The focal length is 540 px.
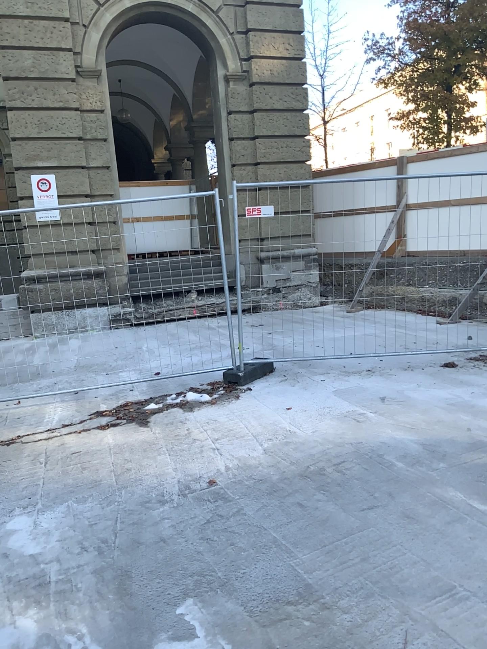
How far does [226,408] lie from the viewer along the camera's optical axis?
4797 millimetres

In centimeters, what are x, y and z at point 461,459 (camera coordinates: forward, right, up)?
(329, 134, -87)

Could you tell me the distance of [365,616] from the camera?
6.82 feet

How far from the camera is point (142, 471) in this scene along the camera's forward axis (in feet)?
11.9

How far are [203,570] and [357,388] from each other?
284 cm

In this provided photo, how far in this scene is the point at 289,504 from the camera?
3.00 meters

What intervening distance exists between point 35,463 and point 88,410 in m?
1.08

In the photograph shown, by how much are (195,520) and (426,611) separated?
130 cm

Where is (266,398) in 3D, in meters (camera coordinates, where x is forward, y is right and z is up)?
(4.98, 0.22, -0.75)

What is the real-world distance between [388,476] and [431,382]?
1985 mm

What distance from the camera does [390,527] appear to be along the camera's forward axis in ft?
8.69

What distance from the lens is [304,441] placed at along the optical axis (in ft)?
12.6

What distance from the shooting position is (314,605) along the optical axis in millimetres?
2172

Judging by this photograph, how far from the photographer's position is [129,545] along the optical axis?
2.75m

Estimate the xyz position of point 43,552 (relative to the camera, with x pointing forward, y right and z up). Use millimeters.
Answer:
(2756, -1021, -1206)

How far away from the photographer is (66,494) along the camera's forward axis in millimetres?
3385

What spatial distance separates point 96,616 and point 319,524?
45.0 inches
